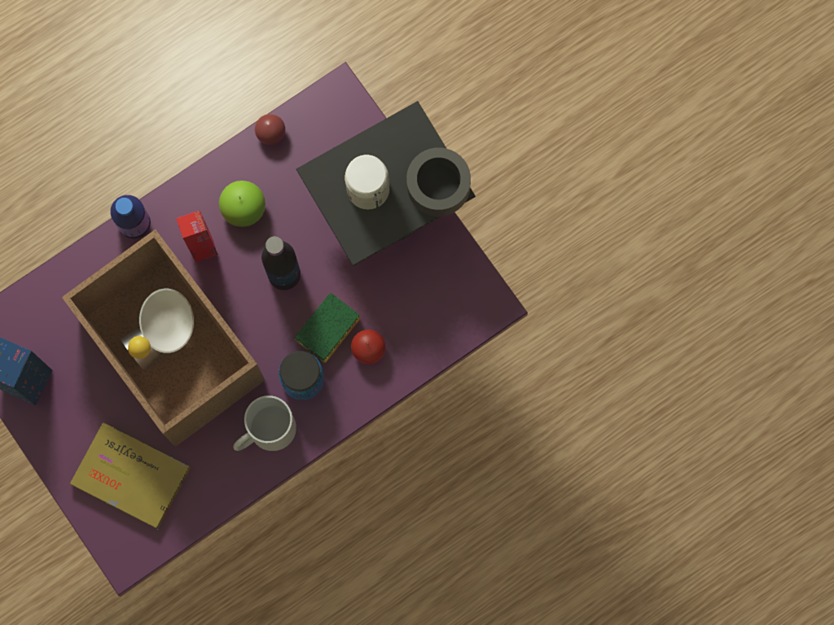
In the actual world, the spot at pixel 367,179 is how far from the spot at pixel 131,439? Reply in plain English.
About 0.64 m apart.
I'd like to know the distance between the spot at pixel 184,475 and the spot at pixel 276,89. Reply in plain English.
Somewhere around 1.21 m.
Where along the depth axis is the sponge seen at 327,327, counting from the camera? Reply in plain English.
Its depth is about 3.63 m.
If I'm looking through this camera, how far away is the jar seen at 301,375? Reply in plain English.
Close to 3.55 m.
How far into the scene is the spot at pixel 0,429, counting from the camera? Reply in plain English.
About 4.36 m from the camera.
